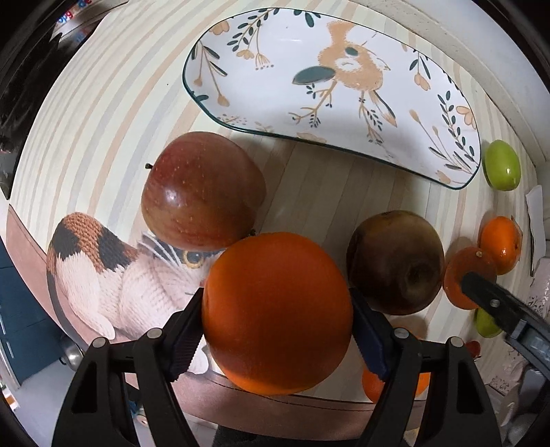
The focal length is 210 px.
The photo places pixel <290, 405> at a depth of 144 millimetres.
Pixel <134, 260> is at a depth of 139 millimetres.
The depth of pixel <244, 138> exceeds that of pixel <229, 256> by 52 millimetres.
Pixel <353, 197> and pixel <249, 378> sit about 131 millimetres from each other.
